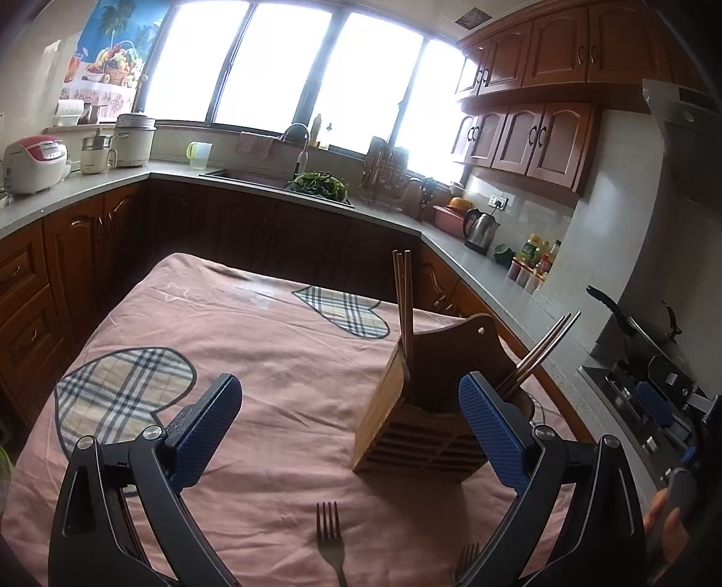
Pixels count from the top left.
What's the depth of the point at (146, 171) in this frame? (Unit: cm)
Around 102.1 cm
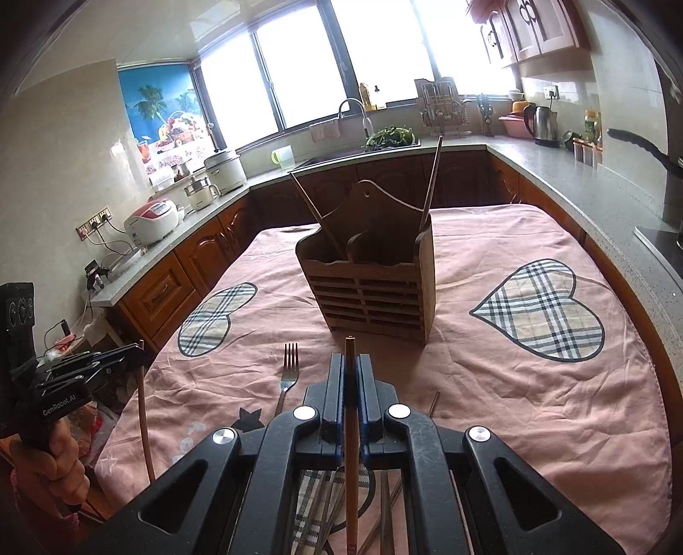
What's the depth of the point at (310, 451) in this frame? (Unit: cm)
Around 6.4 cm
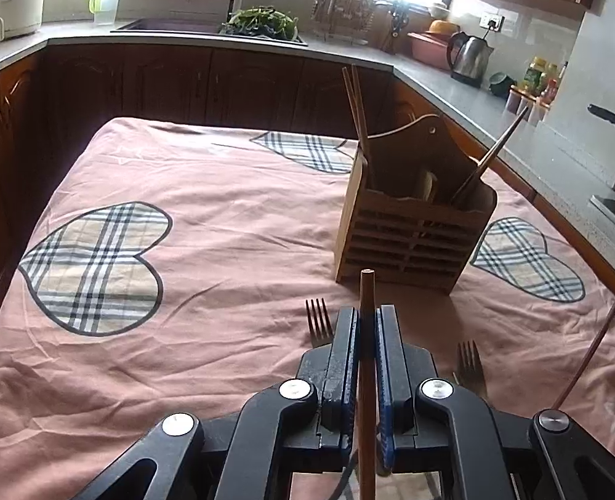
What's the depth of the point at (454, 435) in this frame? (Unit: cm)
Around 6.0 cm
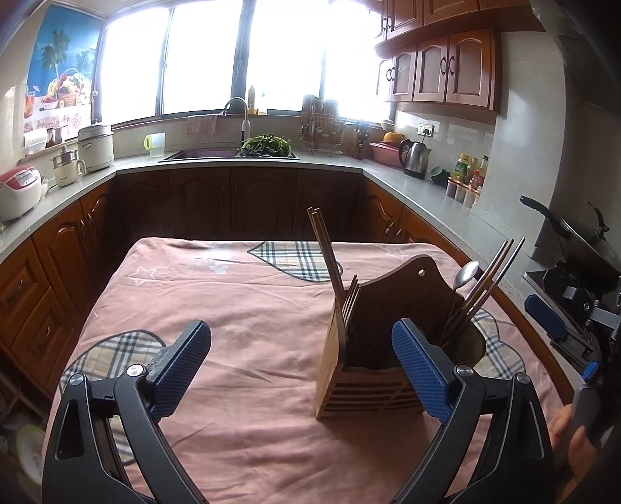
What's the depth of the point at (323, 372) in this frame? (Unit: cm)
Around 22.2 cm
